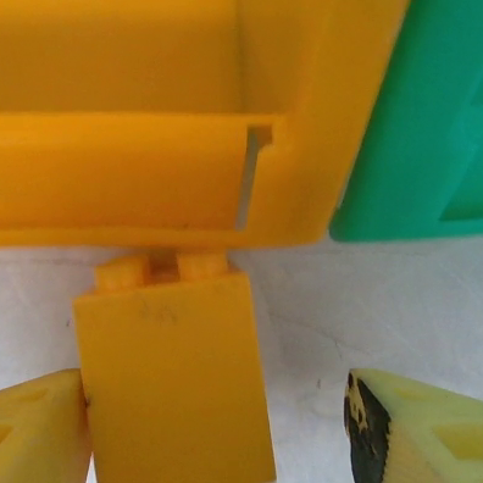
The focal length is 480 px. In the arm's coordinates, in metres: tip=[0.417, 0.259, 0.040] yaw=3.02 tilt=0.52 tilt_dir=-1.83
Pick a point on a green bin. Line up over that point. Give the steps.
Green bin: at (462, 66)
Spot straight below the gripper: (220, 394)
Error right in the picture ≈ 0.027 m
Error up in the picture ≈ 0.051 m
Picture right, in the arm's axes = (cos(yaw), sin(yaw)) = (cos(3.02), sin(3.02)) = (-0.993, 0.121)
Picture up, in the arm's axes = (-sin(yaw), cos(yaw)) = (-0.121, -0.993)
Move = error right * picture right + error up * picture up = 0.027 * (-0.993, 0.121) + 0.051 * (-0.121, -0.993) = (-0.033, -0.047) m
Target = tip + move = (0.417, 0.259) + (-0.033, -0.047) = (0.384, 0.212) m
Distance to move = sqrt((-0.033)^2 + (-0.047)^2) = 0.057 m
Already lined up (within 0.02 m)? 0.057 >= 0.02, so no
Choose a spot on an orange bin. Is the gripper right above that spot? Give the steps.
Orange bin: at (49, 176)
Spot straight below the gripper: (220, 394)
Error right in the picture ≈ -0.027 m
Error up in the picture ≈ 0.040 m
Picture right, in the arm's axes = (cos(yaw), sin(yaw)) = (cos(3.02), sin(3.02)) = (-0.993, 0.121)
Picture up, in the arm's axes = (-sin(yaw), cos(yaw)) = (-0.121, -0.993)
Move = error right * picture right + error up * picture up = -0.027 * (-0.993, 0.121) + 0.040 * (-0.121, -0.993) = (0.022, -0.043) m
Target = tip + move = (0.417, 0.259) + (0.022, -0.043) = (0.439, 0.216) m
Distance to move = sqrt(0.022^2 + (-0.043)^2) = 0.048 m
Lined up (within 0.02 m)? 0.048 >= 0.02, so no
